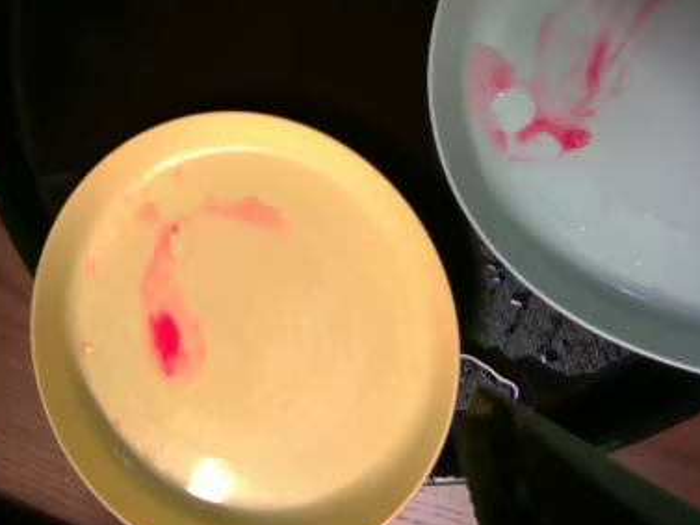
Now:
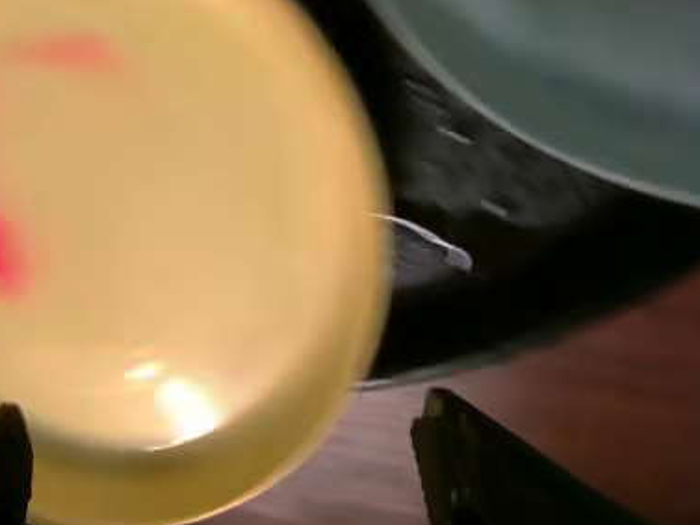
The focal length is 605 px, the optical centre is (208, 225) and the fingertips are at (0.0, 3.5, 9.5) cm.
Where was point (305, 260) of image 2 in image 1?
[401, 379]
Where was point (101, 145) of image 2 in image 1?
[260, 276]
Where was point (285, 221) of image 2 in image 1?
[387, 348]
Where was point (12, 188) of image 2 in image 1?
[190, 297]
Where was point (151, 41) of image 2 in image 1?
[306, 214]
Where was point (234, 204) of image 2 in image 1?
[352, 332]
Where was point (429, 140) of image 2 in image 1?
[494, 303]
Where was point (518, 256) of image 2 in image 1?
[557, 394]
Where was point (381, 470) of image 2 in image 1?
out of view
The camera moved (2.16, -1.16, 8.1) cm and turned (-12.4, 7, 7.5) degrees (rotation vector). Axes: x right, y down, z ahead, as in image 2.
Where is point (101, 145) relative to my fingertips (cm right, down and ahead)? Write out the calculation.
Same point in image 1: (260, 276)
Lens distortion: small
Corrected for the turn = (260, 276) rotated by (12.4, -7, -7.5) degrees = (184, 142)
Disparity in x = 184 - 101 = 83 px
Pixels from centre = 184 - 208 = -24 px
Depth = (focal length * move right - pixels from centre * move ahead) / disparity = (605 * 2.16 - (-24) * 8.1) / 83 = (1306.8 - (-194.4)) / 83 = 1501.2 / 83 = 18.1 cm
Right of the camera = (x - centre x) * depth / focal length = (101 - 208) * 18.1 / 605 = -3.2 cm
Down from the camera = (y - centre y) * depth / focal length = (145 - 225) * 18.1 / 605 = -2.4 cm
From the fingertips = (right, down, depth) - fingertips = (-3.2, -2.4, 18.1) - (0.0, 3.5, 9.5) = (-3.2, -5.9, 8.6) cm
Is that point where the fingertips would close? no
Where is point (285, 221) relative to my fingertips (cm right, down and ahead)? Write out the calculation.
Same point in image 1: (387, 348)
Lens distortion: small
Corrected for the turn = (387, 348) rotated by (12.4, -7, -7.5) degrees = (312, 196)
Disparity in x = 312 - 285 = 27 px
Pixels from centre = 312 - 208 = 104 px
Depth = (focal length * move right - pixels from centre * move ahead) / disparity = (605 * 2.16 - 104 * 8.1) / 27 = (1306.8 - 842.4) / 27 = 464.4 / 27 = 17.2 cm
Right of the camera = (x - centre x) * depth / focal length = (285 - 208) * 17.2 / 605 = 2.2 cm
Down from the camera = (y - centre y) * depth / focal length = (221 - 225) * 17.2 / 605 = -0.1 cm
From the fingertips = (right, down, depth) - fingertips = (2.2, -0.1, 17.2) - (0.0, 3.5, 9.5) = (2.2, -3.6, 7.7) cm
Is that point where the fingertips would close? no
